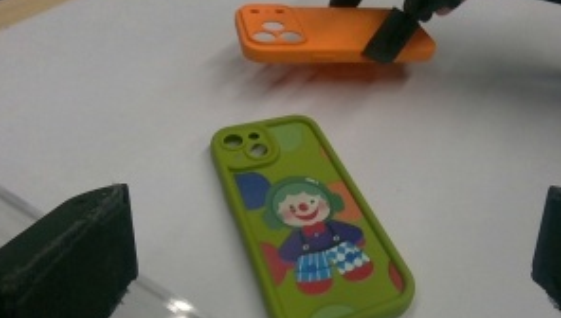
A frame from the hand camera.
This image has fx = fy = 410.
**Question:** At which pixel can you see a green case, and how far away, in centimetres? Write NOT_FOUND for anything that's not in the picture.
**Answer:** 313,224, 22.9 cm

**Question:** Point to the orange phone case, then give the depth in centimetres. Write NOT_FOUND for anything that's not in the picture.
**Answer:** 323,35, 31.3 cm

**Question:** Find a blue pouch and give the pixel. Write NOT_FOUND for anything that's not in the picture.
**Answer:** NOT_FOUND

